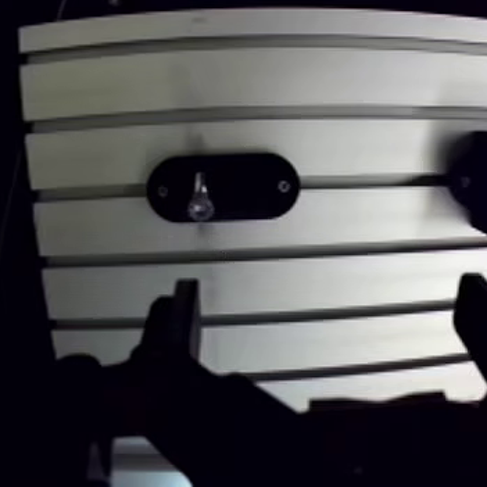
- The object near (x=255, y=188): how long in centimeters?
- 10.5 cm
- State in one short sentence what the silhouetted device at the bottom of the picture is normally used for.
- It is used for grasping and holding objects.
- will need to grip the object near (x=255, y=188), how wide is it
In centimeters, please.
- 4.6 cm
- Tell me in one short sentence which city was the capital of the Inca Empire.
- Cusco was the capital of the Inca Empire.
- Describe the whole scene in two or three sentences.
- A pale surface with evenly spaced horizontal grooves fills most of the view. A black rounded plate with a small shiny metal piece sits on it, and part of another dark object shows at the right edge. The dark silhouette of a gripper covers much of the lower part.
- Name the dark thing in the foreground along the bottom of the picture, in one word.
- Gripper
